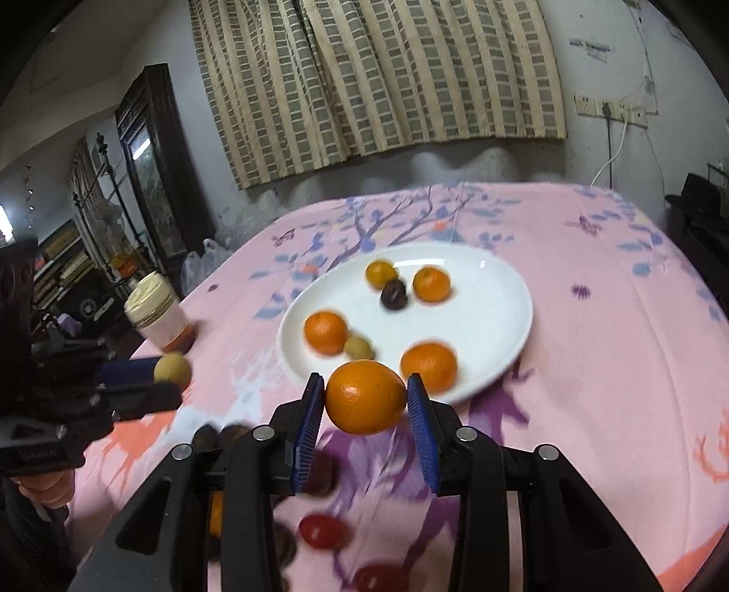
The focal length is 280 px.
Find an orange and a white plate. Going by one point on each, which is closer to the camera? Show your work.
Orange: at (366, 396), depth ≈ 11.2 cm
White plate: at (492, 313), depth ≈ 25.9 cm
Depths: 11.2 < 25.9
Closer: orange
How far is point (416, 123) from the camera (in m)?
0.83
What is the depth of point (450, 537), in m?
0.12
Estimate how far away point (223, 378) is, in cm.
29.9
